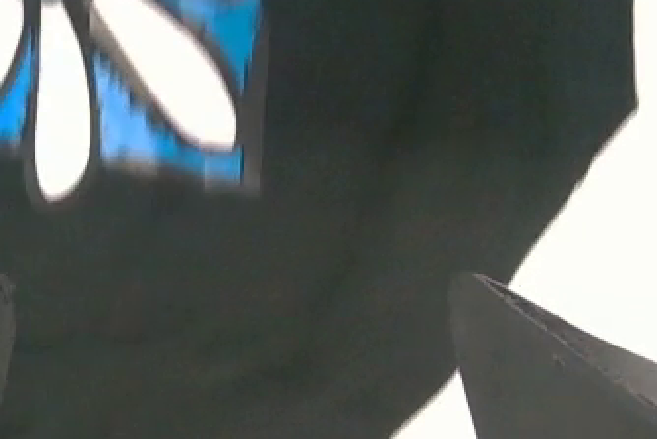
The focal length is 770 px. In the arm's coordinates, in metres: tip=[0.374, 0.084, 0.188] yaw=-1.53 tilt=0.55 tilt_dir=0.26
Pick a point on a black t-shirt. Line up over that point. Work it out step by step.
Black t-shirt: pixel (229, 235)
Where the gripper would land: (292, 97)
Gap right in the image ≈ -0.027 m
Gap up in the image ≈ -0.063 m
Image right, in the arm's axes = (cos(yaw), sin(yaw)) = (cos(-1.53), sin(-1.53)) = (0.041, -0.999)
Image up, in the arm's axes = (-sin(yaw), cos(yaw)) = (0.999, 0.041)
Move = gap right * image right + gap up * image up = -0.027 * (0.041, -0.999) + (-0.063) * (0.999, 0.041) = (-0.064, 0.024) m
Goal = tip + move = (0.374, 0.084) + (-0.064, 0.024) = (0.310, 0.108) m
Length of the move = sqrt((-0.064)^2 + 0.024^2) = 0.068 m
Lined up to begin with (within 0.02 m)? 0.068 >= 0.02, so no
